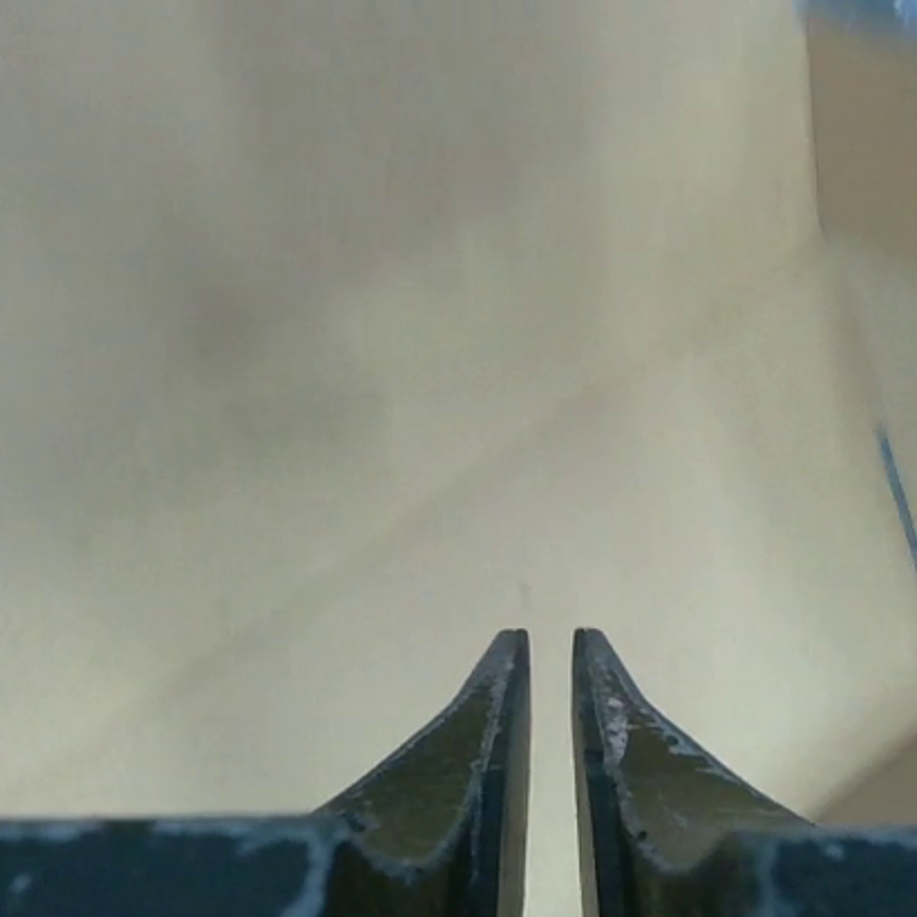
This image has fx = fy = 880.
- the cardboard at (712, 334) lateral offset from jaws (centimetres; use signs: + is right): 4
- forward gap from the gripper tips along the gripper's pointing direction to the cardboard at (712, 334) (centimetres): 10
